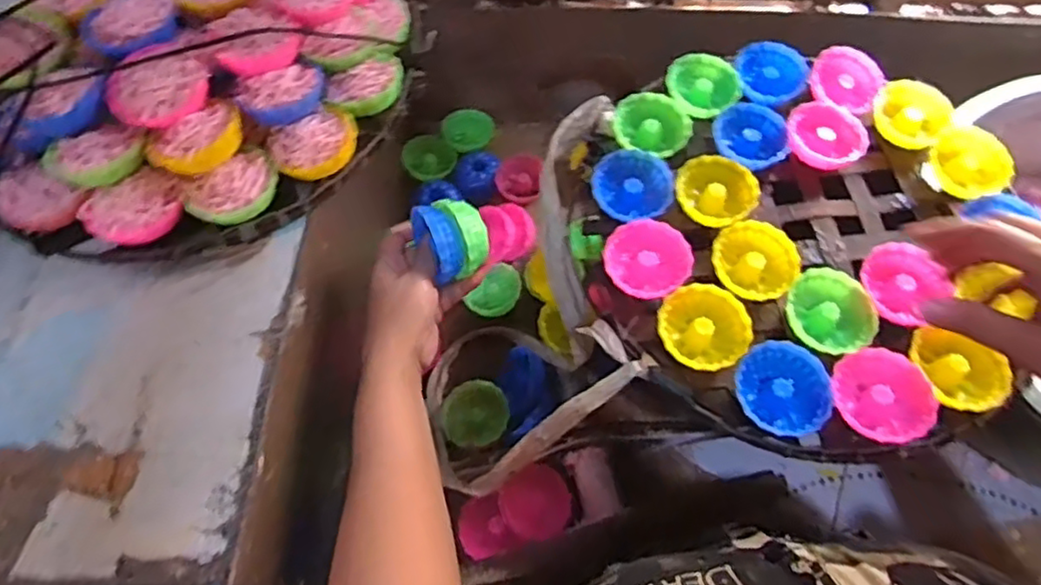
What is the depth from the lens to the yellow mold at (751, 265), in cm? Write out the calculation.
Edge pixels: (711, 260), (801, 260)
True span across the view ≈ 6.8 cm
Span in pixels = 801 − 711 = 90 px
Focal length ≈ 670 px
Distance = focal length × true span ÷ span in pixels = 670 × 6.8 ÷ 90 = 50.6 cm
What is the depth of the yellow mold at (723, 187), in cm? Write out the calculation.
Edge pixels: (675, 191), (761, 192)
True span across the view ≈ 6.9 cm
Span in pixels = √((761 − 675)² + (192 − 191)²) = 86 px
Distance = focal length × true span ÷ span in pixels = 670 × 6.9 ÷ 86 = 53.8 cm
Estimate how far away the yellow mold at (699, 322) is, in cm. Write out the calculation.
Edge pixels: (657, 327), (752, 327)
True span across the view ≈ 6.7 cm
Span in pixels = 752 − 657 = 95 px
Distance = focal length × true span ÷ span in pixels = 670 × 6.7 ÷ 95 = 47.3 cm
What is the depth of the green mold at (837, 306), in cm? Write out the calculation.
Edge pixels: (784, 311), (877, 312)
True span across the view ≈ 6.7 cm
Span in pixels = √((877 − 784)² + (312 − 311)²) = 93 px
Distance = focal length × true span ÷ span in pixels = 670 × 6.7 ÷ 93 = 48.3 cm
